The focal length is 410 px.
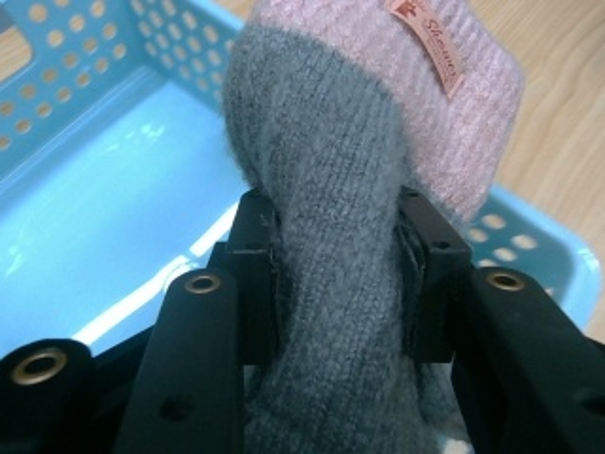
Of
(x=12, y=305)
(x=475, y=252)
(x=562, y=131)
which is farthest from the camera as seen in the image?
(x=562, y=131)

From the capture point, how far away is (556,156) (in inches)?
10.88

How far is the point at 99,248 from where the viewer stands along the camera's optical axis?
23.7cm

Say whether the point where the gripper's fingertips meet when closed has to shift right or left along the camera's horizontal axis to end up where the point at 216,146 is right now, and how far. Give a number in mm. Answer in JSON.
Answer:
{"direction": "left", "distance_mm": 65}

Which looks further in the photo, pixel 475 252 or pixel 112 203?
pixel 112 203

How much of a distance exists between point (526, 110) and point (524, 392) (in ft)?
0.948

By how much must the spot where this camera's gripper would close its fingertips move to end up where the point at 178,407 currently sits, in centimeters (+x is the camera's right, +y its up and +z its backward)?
(-2.5, -1.5, 6.1)

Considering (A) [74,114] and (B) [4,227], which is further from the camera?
(A) [74,114]

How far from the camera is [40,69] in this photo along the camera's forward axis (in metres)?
0.229

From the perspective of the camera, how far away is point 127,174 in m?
0.255

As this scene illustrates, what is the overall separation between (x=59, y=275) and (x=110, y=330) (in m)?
0.045

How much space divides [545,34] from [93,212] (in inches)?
13.90

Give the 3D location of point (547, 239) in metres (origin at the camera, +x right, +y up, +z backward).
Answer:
(0.099, -0.005, -0.165)

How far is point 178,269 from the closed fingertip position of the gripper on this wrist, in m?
0.146

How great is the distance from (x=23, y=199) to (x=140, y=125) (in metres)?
0.083

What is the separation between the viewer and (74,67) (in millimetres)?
243

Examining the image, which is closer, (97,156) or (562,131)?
(97,156)

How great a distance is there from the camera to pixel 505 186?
10.48 inches

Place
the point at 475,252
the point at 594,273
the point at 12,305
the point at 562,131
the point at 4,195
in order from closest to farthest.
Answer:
1. the point at 594,273
2. the point at 475,252
3. the point at 12,305
4. the point at 4,195
5. the point at 562,131

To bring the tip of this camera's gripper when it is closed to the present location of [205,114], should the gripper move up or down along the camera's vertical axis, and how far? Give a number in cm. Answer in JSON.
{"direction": "up", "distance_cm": 8.3}

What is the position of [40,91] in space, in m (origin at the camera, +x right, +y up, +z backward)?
(-0.151, 0.078, -0.236)

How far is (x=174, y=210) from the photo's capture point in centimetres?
24.8

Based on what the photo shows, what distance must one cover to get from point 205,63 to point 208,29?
0.095 ft

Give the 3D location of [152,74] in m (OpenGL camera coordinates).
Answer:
(-0.103, 0.104, -0.280)

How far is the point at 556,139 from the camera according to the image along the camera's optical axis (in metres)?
0.282

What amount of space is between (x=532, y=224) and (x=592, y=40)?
9.85 inches

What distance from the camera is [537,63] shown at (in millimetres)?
307
